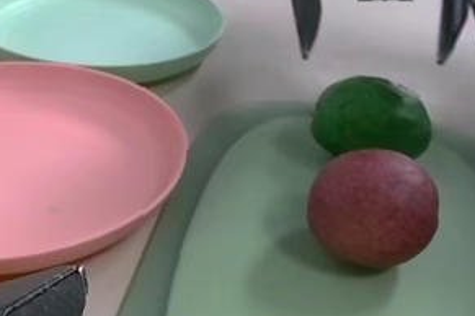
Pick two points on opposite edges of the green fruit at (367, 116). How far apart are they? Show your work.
Physical span ~ 7.0 cm
Endpoints: (314, 115), (428, 118)
Span in the image = sqrt((428 - 314)**2 + (118 - 115)**2) = 114 px
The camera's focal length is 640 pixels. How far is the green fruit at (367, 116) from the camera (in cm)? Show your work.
Depth = focal length * physical span / span in the image = 640 * 7.0 / 114 = 39.3 cm
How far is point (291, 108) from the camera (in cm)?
45.1
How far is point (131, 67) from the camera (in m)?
0.450
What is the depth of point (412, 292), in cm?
31.4
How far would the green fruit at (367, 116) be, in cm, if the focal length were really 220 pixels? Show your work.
Depth = focal length * physical span / span in the image = 220 * 7.0 / 114 = 13.5 cm
